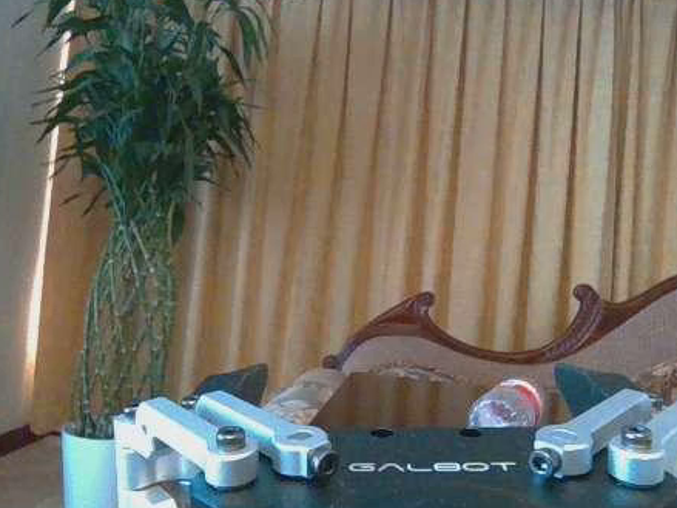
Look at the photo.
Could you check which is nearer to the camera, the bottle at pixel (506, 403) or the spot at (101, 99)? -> bottle at pixel (506, 403)
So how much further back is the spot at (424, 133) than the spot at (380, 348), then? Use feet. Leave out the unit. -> 1.9
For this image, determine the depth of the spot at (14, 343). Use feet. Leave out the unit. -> 9.2
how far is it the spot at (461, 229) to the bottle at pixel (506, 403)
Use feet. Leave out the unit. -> 6.8
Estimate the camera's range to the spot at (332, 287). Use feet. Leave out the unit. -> 9.1
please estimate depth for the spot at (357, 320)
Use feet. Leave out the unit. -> 8.9
